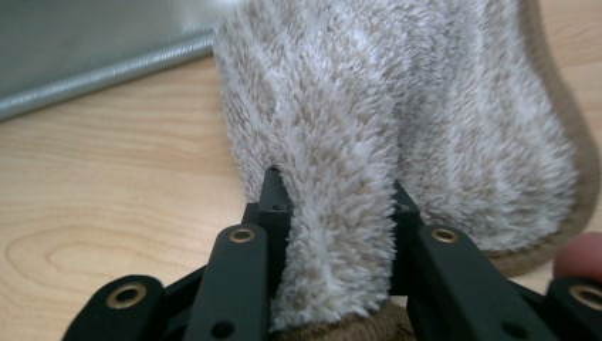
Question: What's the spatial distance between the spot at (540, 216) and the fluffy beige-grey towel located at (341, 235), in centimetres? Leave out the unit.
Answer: 6.3

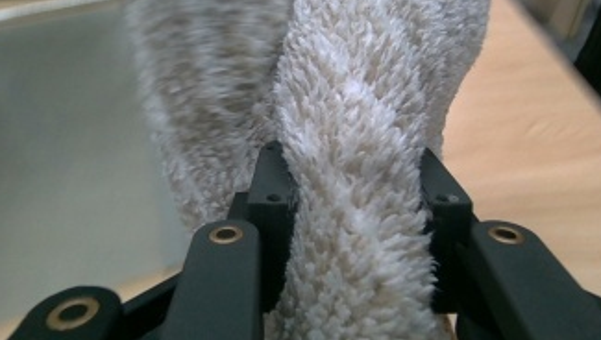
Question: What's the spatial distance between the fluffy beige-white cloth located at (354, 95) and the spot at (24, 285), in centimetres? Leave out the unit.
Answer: 21.1

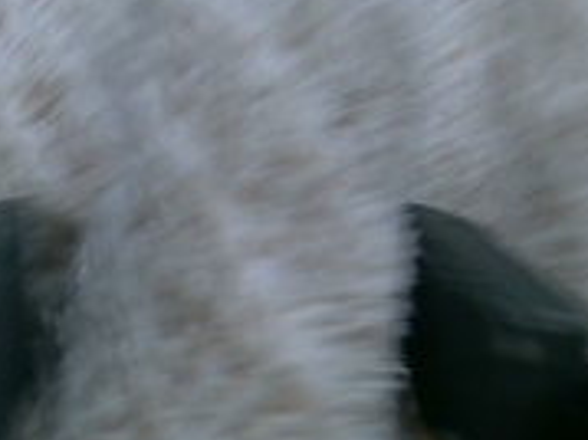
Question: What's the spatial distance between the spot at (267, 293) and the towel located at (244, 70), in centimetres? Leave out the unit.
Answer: 3.5

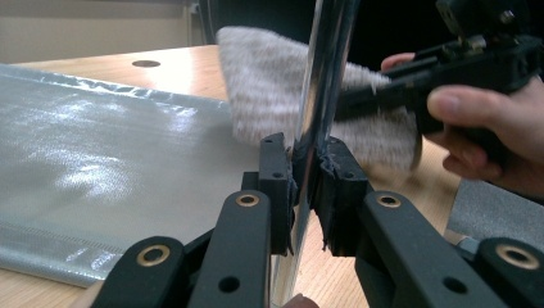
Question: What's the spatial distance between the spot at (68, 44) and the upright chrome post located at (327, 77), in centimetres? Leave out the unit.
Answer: 170.9

